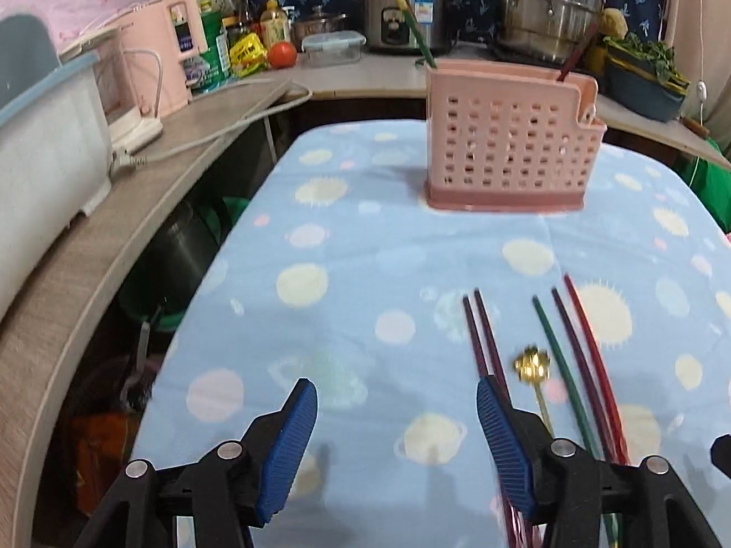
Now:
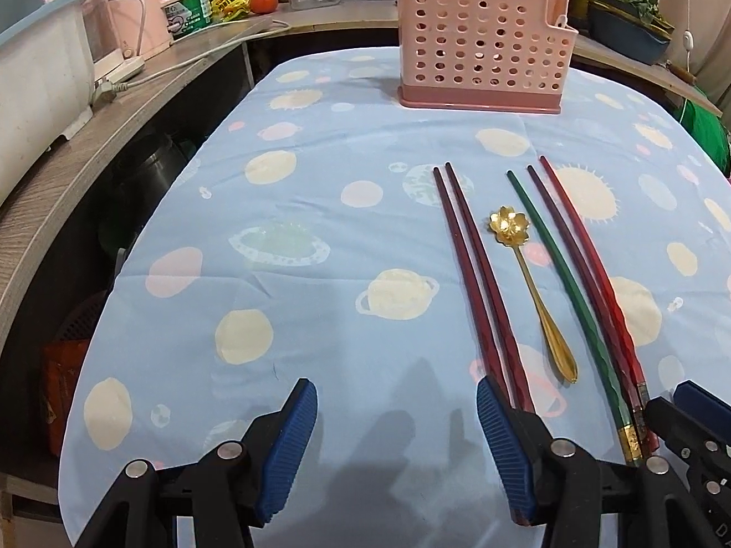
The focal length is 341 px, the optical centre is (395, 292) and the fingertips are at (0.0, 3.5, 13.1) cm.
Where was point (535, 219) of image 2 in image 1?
[555, 352]
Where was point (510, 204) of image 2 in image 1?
[534, 339]
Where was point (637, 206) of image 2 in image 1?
[652, 319]
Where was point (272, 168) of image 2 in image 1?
[303, 285]
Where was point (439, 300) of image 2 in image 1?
[467, 443]
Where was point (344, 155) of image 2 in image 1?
[375, 276]
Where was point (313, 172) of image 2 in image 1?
[346, 296]
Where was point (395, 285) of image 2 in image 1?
[429, 430]
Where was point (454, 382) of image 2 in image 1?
[473, 504]
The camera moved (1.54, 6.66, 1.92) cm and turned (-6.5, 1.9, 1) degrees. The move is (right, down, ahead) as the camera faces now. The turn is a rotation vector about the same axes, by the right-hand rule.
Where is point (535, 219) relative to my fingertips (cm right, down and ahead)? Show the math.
In image 1: (555, 352)
Lens distortion: too large to triangulate
Depth by eye ≈ 21.8 cm
Right of the camera ≈ 9.7 cm
Down from the camera ≈ -5.1 cm
Offset = (right, down, depth) - fingertips = (9.7, -5.1, 21.8) - (0.0, 3.5, 13.1) = (9.7, -8.6, 8.7) cm
Between the fingers? no
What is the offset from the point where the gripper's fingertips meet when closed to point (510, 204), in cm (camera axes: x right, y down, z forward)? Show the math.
In image 1: (534, 339)
Lens distortion: too large to triangulate
Depth by eye ≈ 22.9 cm
Right of the camera ≈ 8.3 cm
Down from the camera ≈ -6.4 cm
Offset = (right, down, depth) - fingertips = (8.3, -6.4, 22.9) - (0.0, 3.5, 13.1) = (8.3, -9.9, 9.8) cm
Between the fingers? no
